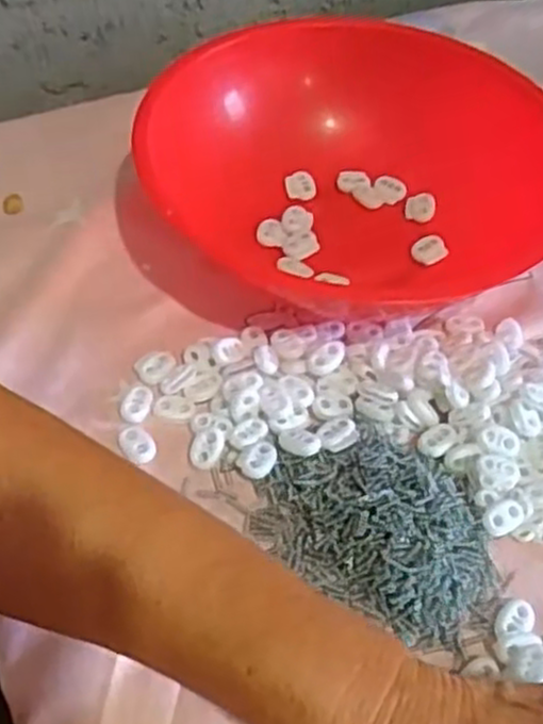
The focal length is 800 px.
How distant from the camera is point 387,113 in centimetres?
51.1

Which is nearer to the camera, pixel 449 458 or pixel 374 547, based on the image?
pixel 374 547

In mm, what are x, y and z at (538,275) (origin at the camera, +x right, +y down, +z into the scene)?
(169, -55, 498)

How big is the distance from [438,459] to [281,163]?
22.8 cm

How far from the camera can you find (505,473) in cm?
39.4

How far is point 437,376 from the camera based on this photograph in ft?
1.36

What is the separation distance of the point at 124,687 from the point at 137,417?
134mm

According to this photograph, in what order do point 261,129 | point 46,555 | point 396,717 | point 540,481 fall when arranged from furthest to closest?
1. point 261,129
2. point 540,481
3. point 46,555
4. point 396,717

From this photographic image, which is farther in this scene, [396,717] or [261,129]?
[261,129]

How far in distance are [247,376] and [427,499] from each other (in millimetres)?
115

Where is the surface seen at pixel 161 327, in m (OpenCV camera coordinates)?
(-0.062, -0.019, 0.458)

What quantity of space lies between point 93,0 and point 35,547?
661mm

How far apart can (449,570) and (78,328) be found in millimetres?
242

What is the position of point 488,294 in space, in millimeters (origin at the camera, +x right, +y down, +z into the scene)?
(132, -41, 481)

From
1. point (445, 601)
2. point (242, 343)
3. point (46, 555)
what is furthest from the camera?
point (242, 343)

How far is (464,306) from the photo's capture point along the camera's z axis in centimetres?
47.5

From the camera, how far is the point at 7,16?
2.529 feet

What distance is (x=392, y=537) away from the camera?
36.3cm

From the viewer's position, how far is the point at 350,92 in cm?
50.7

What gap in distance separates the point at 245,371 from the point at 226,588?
179 mm

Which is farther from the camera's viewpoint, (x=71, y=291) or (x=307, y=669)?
(x=71, y=291)

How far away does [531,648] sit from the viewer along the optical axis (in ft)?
1.10

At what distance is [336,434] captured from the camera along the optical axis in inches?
16.11
